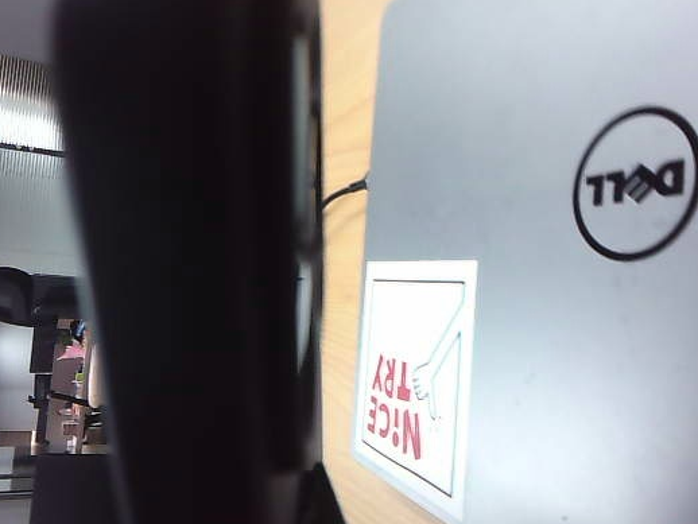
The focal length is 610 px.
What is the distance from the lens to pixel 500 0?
0.219 meters

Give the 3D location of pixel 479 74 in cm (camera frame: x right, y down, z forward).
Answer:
(4.8, -6.9, 22.7)

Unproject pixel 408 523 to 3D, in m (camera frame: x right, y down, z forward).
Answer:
(0.028, 0.120, 0.286)

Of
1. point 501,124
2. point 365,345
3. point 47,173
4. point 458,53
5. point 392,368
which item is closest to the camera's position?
point 501,124

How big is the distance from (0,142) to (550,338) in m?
4.000

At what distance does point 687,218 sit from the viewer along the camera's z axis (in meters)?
0.143

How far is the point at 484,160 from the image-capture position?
219mm

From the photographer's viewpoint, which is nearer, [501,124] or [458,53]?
[501,124]

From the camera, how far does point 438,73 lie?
255 mm

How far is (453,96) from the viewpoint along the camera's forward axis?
0.242 metres

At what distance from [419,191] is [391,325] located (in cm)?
6.0

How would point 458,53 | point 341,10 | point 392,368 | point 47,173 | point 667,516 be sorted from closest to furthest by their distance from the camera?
point 667,516 < point 458,53 < point 392,368 < point 341,10 < point 47,173

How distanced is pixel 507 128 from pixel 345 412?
0.211 meters

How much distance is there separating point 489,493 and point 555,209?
94 millimetres

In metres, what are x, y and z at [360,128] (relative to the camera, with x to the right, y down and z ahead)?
(0.007, -0.084, 0.382)

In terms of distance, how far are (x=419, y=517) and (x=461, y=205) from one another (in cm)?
14.5

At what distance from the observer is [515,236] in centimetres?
20.0

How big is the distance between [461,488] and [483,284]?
7.1cm

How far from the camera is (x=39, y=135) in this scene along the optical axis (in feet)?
11.660

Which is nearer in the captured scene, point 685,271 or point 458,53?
point 685,271

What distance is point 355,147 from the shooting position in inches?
15.20

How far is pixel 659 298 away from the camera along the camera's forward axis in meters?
0.148

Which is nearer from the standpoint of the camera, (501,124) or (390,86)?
(501,124)
